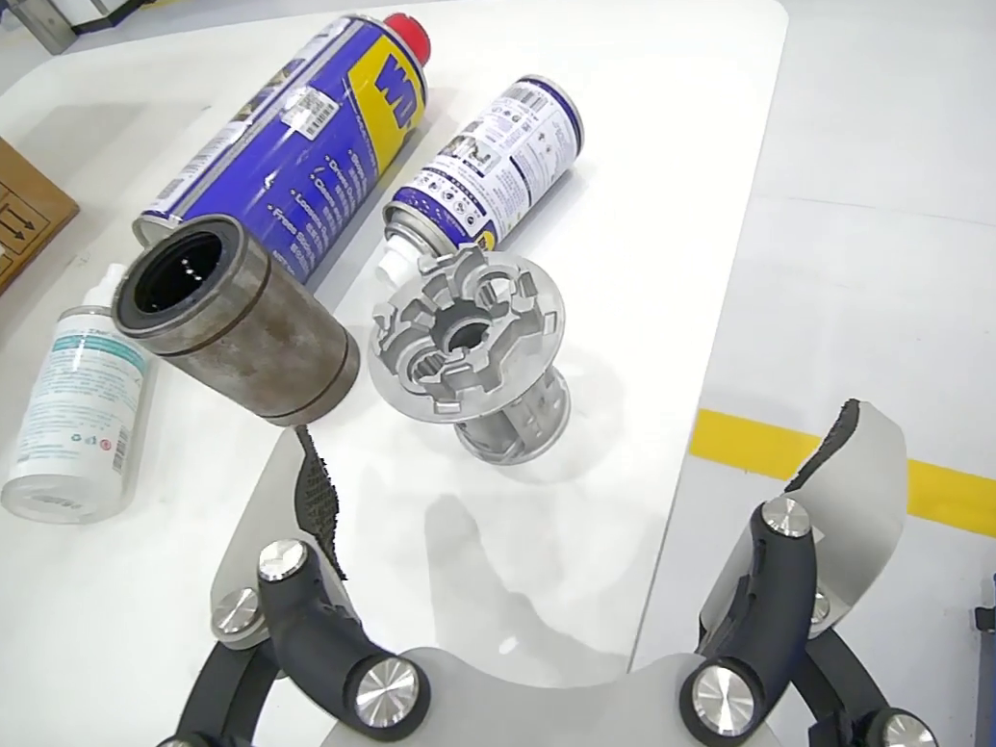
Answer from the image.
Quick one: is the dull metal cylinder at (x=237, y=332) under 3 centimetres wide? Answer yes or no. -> No
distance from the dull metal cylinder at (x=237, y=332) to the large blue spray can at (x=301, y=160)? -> Around 9.8 centimetres.
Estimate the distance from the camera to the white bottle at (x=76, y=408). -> I'd estimate 19.1 centimetres.
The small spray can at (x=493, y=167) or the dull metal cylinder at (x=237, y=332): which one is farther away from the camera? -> My answer is the small spray can.
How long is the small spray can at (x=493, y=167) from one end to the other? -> Probably 11.6 centimetres.
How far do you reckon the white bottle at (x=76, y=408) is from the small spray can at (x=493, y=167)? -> Close to 19.9 centimetres.
